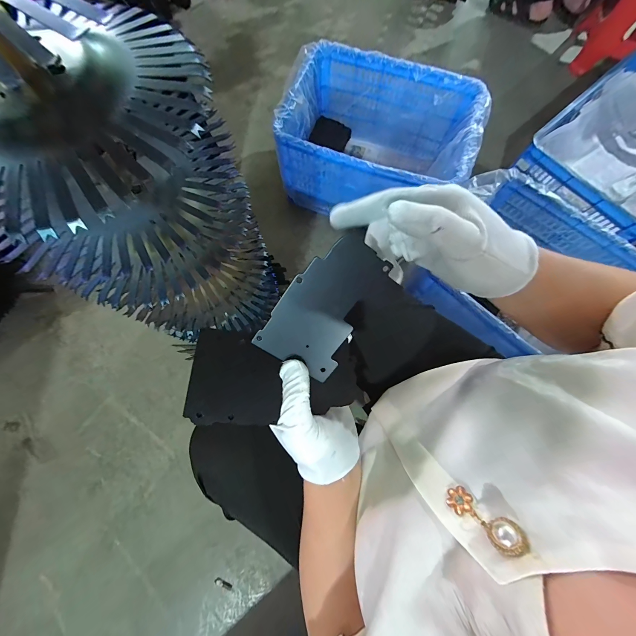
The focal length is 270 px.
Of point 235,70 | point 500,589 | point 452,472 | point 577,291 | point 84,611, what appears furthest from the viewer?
point 235,70

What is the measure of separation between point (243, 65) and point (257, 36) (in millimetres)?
167

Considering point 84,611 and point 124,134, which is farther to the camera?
point 84,611

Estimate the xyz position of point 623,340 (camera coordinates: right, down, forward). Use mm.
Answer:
(250, 19, 218)

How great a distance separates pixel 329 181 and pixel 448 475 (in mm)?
731

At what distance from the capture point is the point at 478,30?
1065 mm

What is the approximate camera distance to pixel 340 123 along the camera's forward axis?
2.994 feet

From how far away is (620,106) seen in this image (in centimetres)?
93.2

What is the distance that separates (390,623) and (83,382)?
35.88 inches

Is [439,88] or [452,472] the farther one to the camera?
[439,88]

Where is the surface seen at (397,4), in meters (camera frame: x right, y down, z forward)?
(0.362, -1.435, 1.224)

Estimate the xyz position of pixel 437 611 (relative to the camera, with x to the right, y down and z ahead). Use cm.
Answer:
(7.2, 17.6, 16.1)

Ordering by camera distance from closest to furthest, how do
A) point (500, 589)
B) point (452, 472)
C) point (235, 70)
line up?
point (500, 589), point (452, 472), point (235, 70)

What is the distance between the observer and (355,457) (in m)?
0.240

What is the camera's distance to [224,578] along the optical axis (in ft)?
2.106

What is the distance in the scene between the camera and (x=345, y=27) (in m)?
1.101

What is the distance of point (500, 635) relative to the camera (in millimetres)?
141

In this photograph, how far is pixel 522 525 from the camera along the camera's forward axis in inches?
6.54

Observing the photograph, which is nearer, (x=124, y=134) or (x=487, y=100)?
(x=124, y=134)

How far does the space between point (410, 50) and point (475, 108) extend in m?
0.766

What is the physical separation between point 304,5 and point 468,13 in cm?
73.1

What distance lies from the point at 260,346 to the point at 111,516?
829 millimetres

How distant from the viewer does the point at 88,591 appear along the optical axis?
0.654 meters
